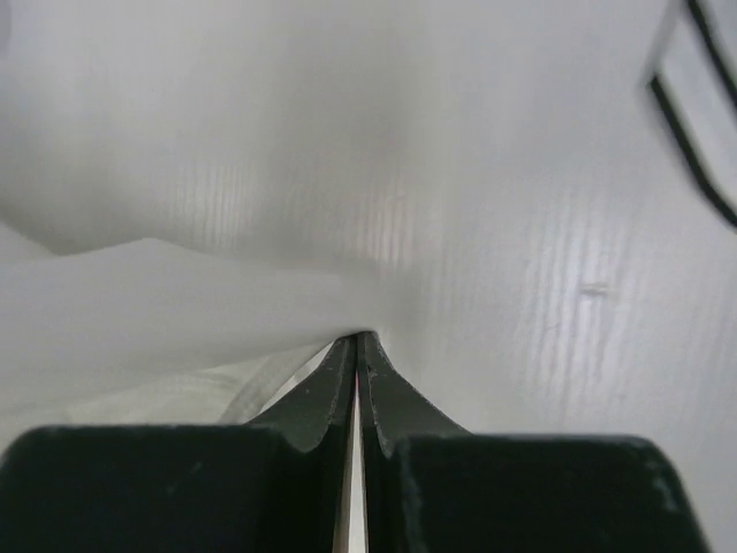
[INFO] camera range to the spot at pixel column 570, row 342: 7.3 in.
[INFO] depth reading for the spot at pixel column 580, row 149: 6.8 in.
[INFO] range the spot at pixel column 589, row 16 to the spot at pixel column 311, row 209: 5.1 in.
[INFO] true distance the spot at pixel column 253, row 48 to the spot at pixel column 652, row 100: 6.3 in.
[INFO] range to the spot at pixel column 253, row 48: 7.6 in.
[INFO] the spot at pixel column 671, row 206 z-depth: 6.7 in.
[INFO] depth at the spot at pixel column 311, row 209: 7.8 in.
